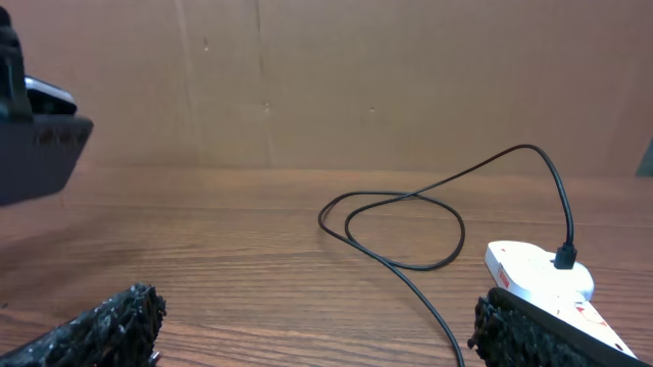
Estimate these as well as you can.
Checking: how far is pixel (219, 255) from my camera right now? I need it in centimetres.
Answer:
It's 40.8 centimetres away.
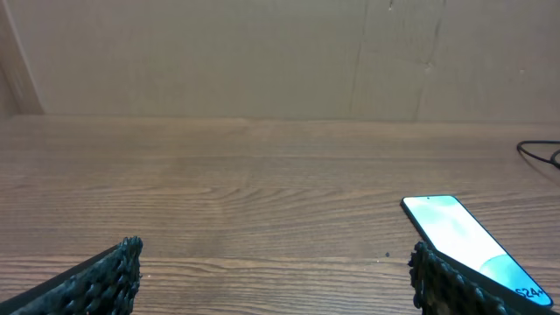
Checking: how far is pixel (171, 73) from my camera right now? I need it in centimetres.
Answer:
It's 57.6 centimetres away.
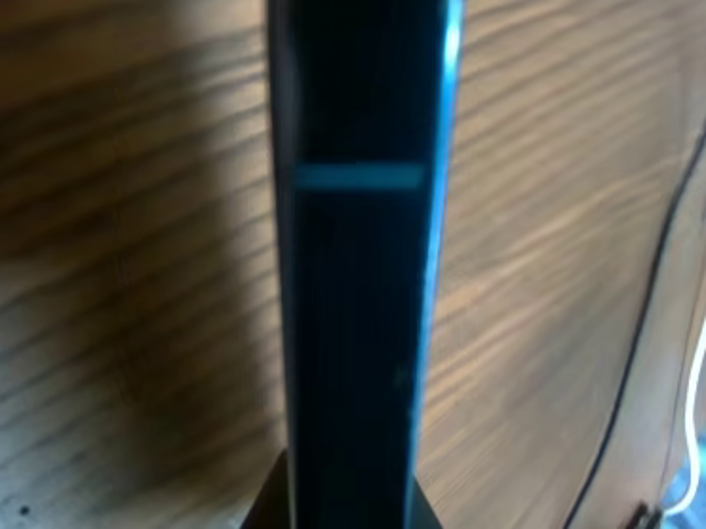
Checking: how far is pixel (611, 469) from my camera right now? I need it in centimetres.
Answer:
It's 44.7 centimetres away.
